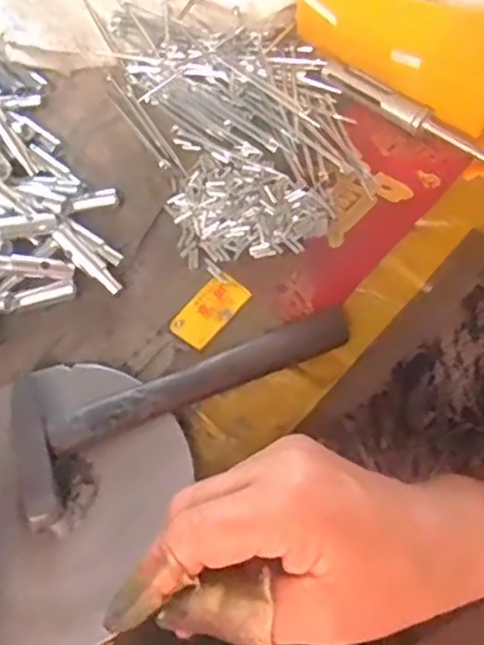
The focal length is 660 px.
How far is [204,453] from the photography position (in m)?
0.341

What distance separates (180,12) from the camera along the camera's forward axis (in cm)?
46.9

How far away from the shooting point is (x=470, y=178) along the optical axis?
39.8cm

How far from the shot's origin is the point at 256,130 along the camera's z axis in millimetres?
421

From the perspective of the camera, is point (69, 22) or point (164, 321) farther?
point (69, 22)

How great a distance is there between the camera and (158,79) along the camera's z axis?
445 mm

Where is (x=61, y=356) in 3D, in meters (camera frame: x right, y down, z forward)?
(-0.099, 0.018, 0.367)

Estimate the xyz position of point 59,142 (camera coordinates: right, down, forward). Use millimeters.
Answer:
(-122, -119, 425)

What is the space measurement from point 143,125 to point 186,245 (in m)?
0.100

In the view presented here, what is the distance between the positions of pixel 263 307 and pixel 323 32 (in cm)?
19.7

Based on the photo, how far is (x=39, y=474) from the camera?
0.316m

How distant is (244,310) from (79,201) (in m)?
0.124

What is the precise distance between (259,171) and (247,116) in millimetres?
46

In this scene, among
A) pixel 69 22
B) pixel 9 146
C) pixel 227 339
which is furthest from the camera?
pixel 69 22

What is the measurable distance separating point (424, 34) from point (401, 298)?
0.151m

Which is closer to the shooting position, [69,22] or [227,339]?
[227,339]

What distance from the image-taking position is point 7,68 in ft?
1.462

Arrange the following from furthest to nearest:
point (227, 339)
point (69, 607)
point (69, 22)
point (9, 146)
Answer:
point (69, 22) → point (9, 146) → point (227, 339) → point (69, 607)

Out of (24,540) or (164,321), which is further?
(164,321)

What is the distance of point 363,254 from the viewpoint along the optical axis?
0.384 metres

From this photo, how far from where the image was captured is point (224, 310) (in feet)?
1.221

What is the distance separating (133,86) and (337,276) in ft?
0.665

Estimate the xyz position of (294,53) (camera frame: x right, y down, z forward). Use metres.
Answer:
(0.037, -0.189, 0.443)
